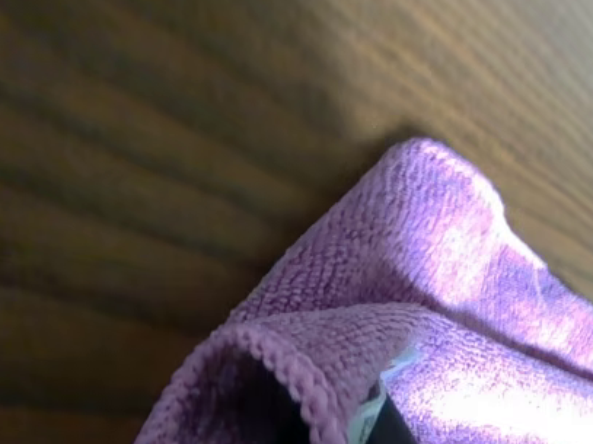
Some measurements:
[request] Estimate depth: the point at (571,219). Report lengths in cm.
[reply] 17.6
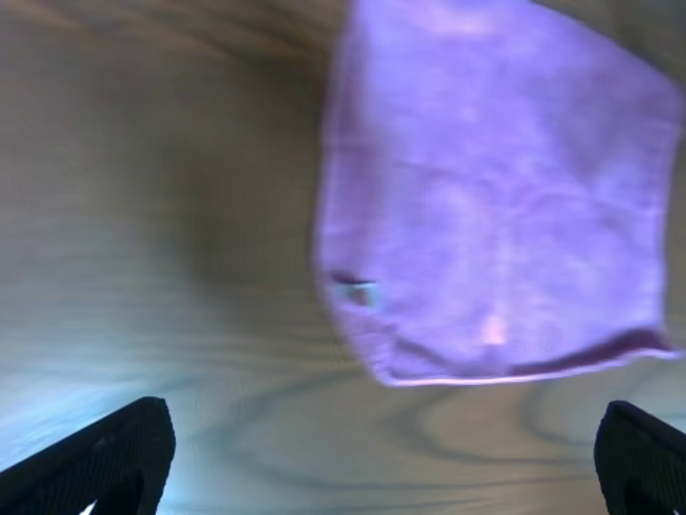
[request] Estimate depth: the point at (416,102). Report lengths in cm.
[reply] 30.9
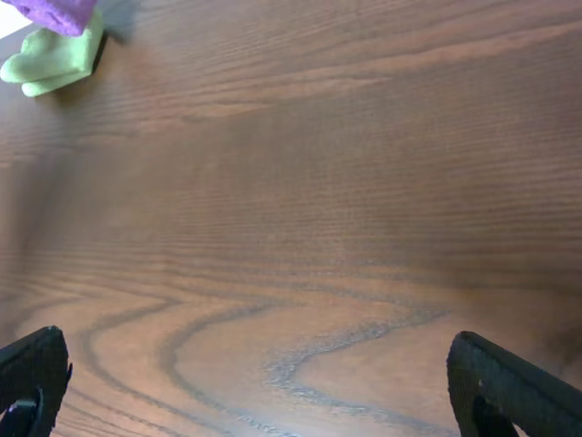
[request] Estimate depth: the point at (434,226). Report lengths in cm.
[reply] 25.4
